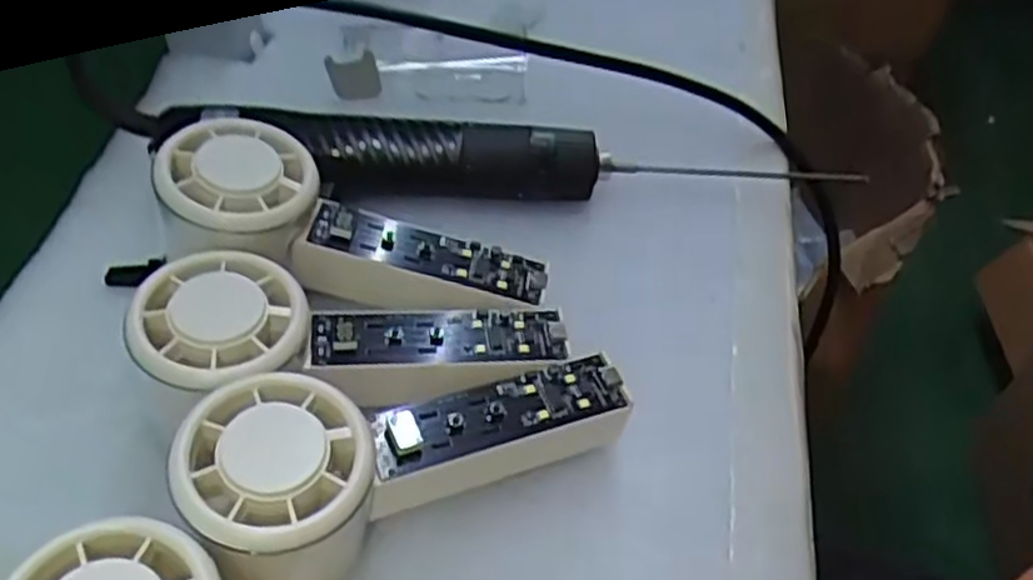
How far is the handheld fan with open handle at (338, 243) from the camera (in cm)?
33.1
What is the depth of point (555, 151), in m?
0.38
